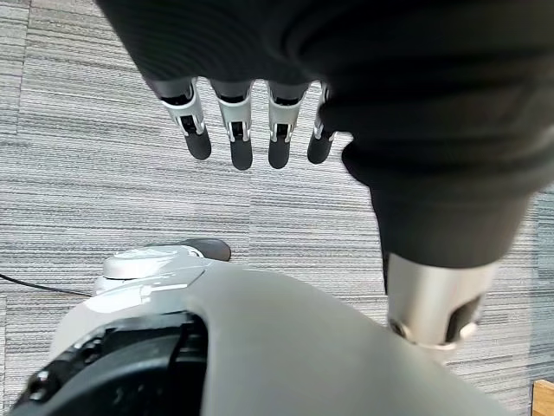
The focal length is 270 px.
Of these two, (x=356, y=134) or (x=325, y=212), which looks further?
(x=325, y=212)

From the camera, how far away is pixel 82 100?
0.635 meters

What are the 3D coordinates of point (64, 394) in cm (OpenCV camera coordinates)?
(-7.0, 5.4, 8.6)

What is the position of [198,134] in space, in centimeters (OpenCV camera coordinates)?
(-5.2, -5.5, 16.7)

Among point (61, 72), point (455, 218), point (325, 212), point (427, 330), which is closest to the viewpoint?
point (455, 218)

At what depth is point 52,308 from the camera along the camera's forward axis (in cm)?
60.7

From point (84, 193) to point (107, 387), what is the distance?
2.250 feet

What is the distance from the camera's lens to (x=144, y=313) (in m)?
0.125

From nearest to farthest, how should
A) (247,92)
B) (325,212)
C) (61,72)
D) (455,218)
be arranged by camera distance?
(455,218) → (247,92) → (61,72) → (325,212)

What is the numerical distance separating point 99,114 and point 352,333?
30.67 inches

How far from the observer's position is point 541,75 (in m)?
0.050

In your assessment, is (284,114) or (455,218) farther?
(284,114)

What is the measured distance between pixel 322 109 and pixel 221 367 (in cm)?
8.0

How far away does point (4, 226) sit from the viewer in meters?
0.578

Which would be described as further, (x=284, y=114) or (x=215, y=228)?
(x=215, y=228)

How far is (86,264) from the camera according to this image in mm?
628

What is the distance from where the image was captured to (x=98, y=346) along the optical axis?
0.108 m

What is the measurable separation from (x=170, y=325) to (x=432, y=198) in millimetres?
108

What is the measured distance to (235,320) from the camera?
10.1 centimetres

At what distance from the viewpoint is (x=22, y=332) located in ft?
1.938

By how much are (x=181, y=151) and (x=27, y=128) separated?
0.319 metres

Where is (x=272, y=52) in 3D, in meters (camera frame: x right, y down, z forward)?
(-0.003, -0.043, 0.068)

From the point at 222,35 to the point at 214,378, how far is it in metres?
0.092
